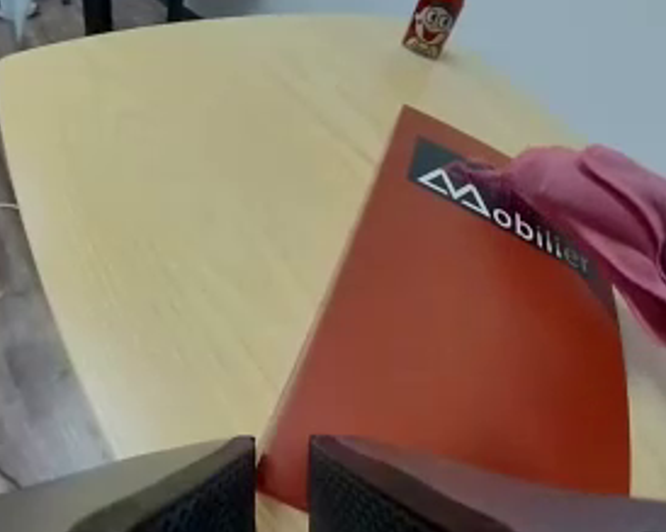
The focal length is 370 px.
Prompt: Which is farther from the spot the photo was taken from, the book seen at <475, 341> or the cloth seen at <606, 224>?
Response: the cloth

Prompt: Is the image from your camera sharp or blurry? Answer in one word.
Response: Blurry

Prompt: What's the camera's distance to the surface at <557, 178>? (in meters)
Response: 0.185 m

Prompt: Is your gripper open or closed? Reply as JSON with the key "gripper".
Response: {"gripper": "open"}

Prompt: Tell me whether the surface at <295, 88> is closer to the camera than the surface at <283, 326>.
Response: nope

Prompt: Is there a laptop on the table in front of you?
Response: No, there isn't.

